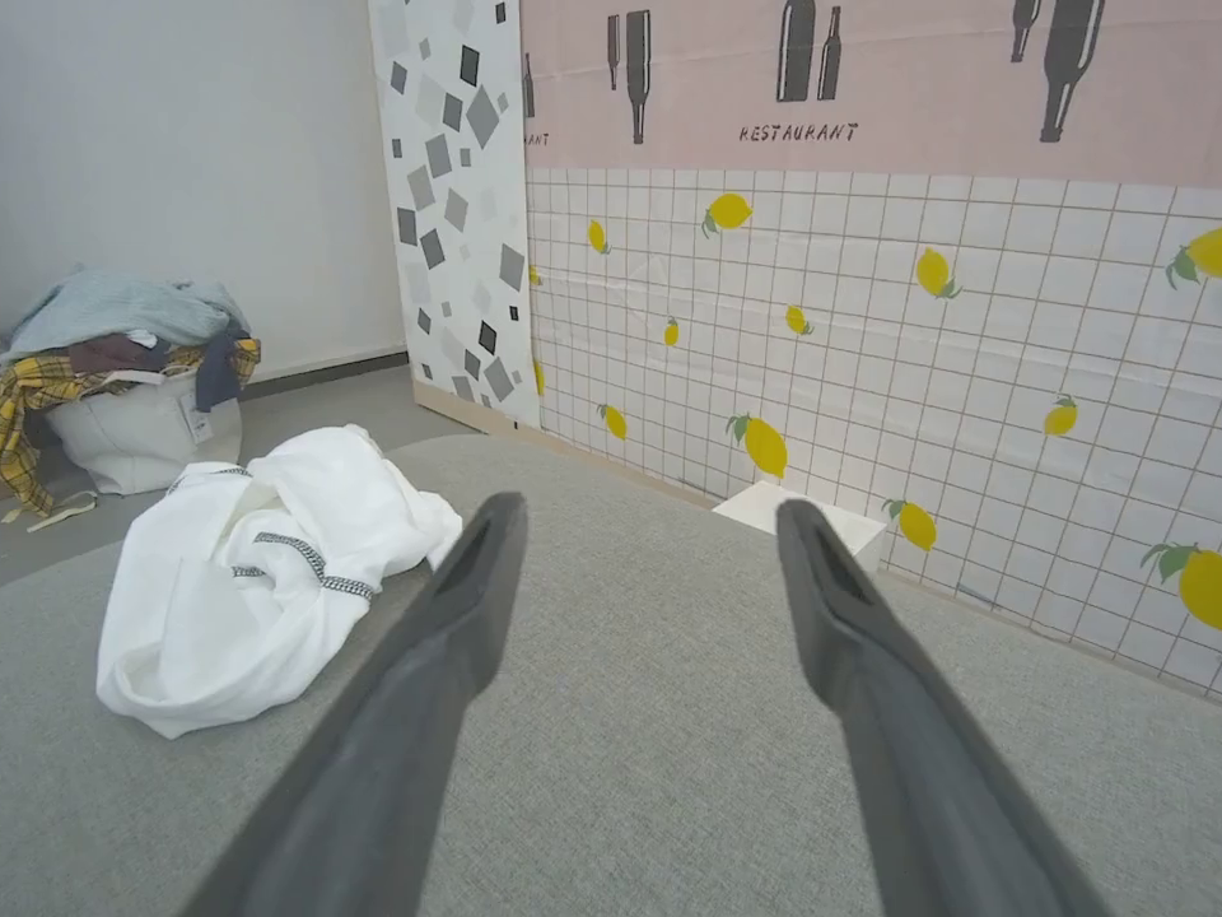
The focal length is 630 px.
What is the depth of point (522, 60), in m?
1.14
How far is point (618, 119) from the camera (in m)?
1.04
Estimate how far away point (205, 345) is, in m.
1.34
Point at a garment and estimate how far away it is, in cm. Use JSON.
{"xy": [267, 545], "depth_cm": 36.4}
